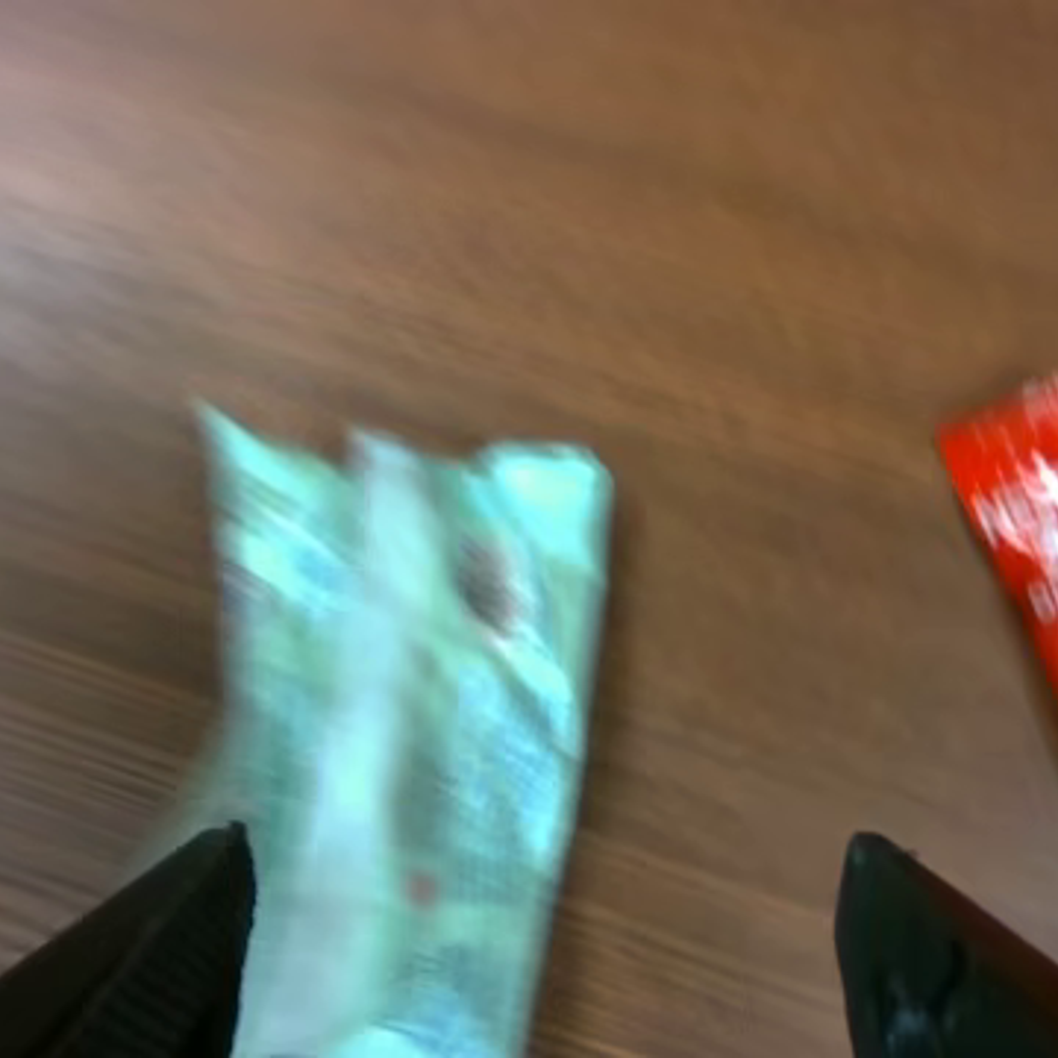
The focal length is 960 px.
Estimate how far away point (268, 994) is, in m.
0.18
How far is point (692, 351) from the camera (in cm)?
20.0
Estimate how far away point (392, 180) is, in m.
0.21
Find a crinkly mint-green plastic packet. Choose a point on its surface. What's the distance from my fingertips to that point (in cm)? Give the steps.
Where the fingertips would meet: pixel (541, 876), depth ≈ 9.5 cm
Crinkly mint-green plastic packet: pixel (398, 706), depth ≈ 18.9 cm
Forward = object depth − fingertip depth = 18.9 − 9.5 = 9.4 cm
Right of the fingertips ≈ -2.9 cm
Down from the fingertips ≈ 0.1 cm
Distance = √(forward² + right² + down²) = √(9.4² + (-2.9)² + 0.1²) = 9.8 cm
